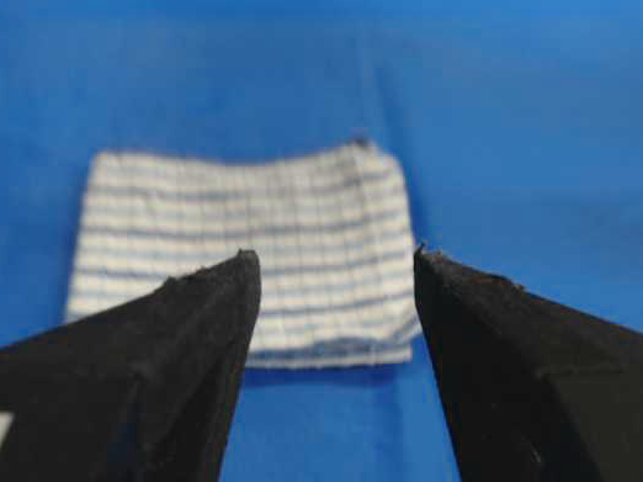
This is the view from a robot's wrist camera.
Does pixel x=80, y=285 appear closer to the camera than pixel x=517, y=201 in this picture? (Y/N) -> Y
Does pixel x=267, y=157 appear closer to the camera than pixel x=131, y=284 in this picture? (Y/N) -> N
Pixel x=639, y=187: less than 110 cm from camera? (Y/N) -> Y
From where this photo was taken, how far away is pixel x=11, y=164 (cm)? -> 48.4 cm or so.
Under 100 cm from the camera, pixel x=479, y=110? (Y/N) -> Y
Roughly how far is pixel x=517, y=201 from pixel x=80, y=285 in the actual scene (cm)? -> Somewhere around 26.2 cm.
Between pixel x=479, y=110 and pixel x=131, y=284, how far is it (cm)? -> Straight line: 26.6 cm.
